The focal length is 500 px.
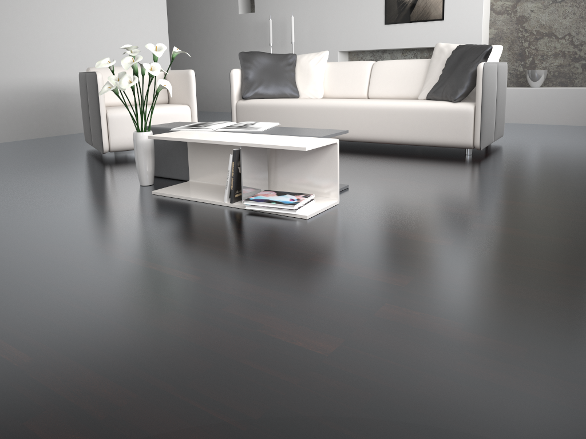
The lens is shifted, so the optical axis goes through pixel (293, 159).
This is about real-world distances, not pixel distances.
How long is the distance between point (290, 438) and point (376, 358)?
1.01 feet

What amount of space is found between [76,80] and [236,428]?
532 centimetres

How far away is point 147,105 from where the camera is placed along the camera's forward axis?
4.09 metres

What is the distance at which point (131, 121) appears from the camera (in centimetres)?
382

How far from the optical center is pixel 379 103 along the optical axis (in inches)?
153

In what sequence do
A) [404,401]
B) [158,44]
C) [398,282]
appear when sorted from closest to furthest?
[404,401] < [398,282] < [158,44]

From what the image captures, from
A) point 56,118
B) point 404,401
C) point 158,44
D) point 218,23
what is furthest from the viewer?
point 218,23

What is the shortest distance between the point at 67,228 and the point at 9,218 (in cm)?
38

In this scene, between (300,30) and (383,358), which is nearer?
(383,358)

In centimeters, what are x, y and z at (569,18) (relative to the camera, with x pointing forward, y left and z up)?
(537, -294, 150)

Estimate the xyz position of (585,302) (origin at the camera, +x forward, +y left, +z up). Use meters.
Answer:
(1.36, -0.79, -0.39)

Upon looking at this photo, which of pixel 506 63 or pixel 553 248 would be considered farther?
pixel 506 63

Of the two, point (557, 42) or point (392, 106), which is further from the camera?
point (557, 42)

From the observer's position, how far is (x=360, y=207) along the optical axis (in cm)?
235

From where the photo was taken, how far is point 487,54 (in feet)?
11.6

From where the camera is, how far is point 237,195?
2.42 meters

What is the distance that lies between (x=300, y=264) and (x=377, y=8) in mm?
5242

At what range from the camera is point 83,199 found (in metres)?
2.62

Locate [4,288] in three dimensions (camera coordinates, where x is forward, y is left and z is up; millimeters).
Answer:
(1533, 877, -396)

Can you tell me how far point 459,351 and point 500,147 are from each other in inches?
123

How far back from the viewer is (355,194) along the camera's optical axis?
102 inches

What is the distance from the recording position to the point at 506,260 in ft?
5.45

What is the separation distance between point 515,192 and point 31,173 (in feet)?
9.73
